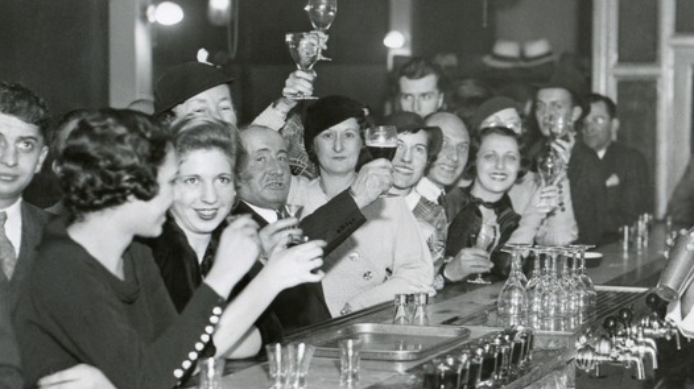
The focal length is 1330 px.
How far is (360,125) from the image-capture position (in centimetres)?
507

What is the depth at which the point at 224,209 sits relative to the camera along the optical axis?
10.8ft

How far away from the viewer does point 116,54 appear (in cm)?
924

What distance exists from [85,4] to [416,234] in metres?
4.74

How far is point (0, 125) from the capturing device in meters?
3.83

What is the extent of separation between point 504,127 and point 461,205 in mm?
445

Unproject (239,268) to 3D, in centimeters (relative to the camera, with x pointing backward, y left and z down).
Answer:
(-276, 22, 15)

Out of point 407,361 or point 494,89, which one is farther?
point 494,89

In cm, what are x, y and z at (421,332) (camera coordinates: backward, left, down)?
(-367, -21, 38)

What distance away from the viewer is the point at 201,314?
2686mm

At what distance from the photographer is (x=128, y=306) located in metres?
2.81

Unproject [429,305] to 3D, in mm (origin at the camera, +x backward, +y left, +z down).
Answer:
(-4367, -272, 365)

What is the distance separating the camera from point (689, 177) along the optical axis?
9799 millimetres

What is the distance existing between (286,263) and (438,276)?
2.20 metres

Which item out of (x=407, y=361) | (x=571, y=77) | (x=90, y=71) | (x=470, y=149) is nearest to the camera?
(x=407, y=361)

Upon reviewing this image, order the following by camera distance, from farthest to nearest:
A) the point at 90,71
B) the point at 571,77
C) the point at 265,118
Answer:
1. the point at 571,77
2. the point at 90,71
3. the point at 265,118

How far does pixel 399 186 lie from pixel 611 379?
4.16 feet

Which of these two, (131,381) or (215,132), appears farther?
(215,132)

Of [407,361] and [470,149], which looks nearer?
[407,361]

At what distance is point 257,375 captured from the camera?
3134mm

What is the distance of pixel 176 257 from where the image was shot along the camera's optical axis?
3.22m

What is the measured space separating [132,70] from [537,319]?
18.8ft

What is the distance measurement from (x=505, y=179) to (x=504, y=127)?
431 millimetres
